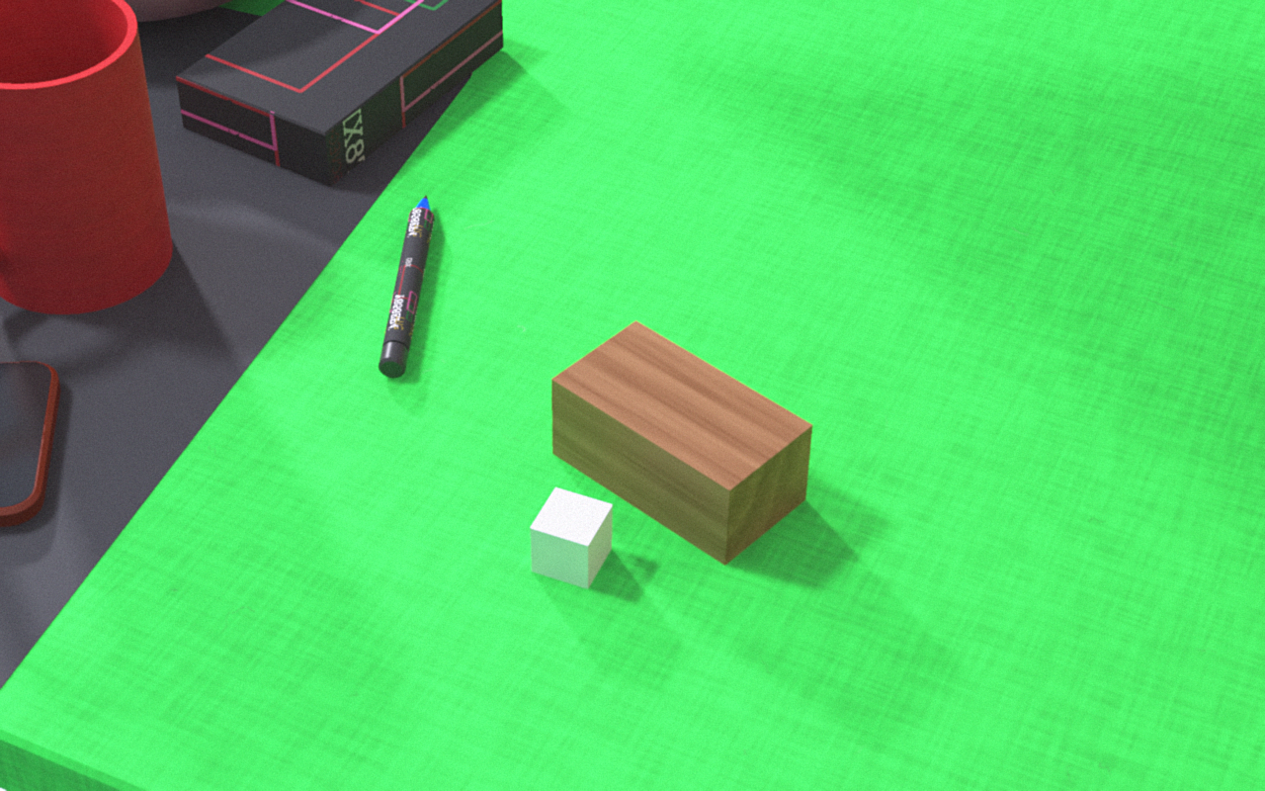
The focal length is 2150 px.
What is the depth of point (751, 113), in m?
0.86
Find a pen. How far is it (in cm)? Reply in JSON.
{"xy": [406, 292], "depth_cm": 75.8}
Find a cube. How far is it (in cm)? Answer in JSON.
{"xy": [571, 538], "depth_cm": 65.4}
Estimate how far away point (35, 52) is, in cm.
76.1
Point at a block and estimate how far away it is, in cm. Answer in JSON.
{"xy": [681, 440], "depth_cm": 66.8}
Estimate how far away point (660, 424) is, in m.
0.67
